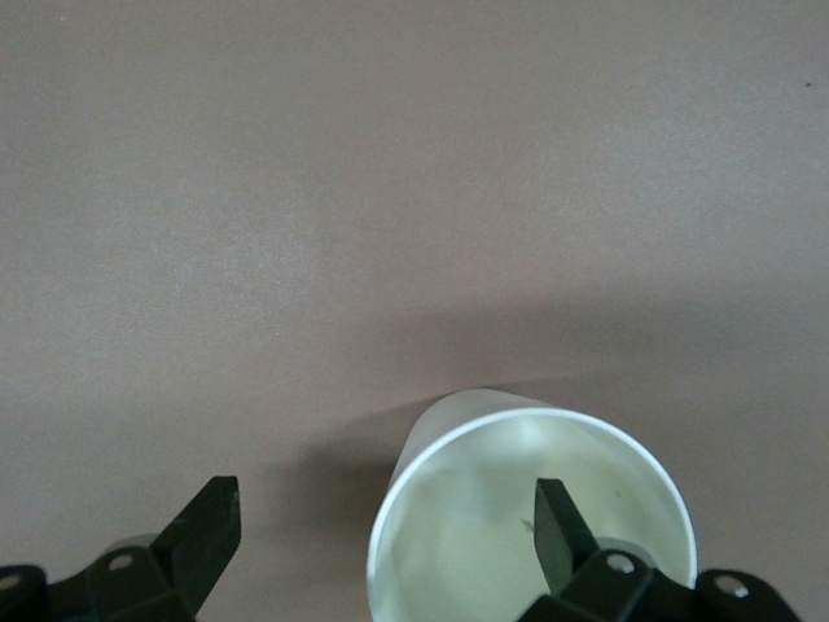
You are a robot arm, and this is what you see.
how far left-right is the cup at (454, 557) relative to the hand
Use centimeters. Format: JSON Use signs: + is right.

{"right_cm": 2.3}

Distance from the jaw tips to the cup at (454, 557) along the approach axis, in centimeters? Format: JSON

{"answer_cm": 1.7}

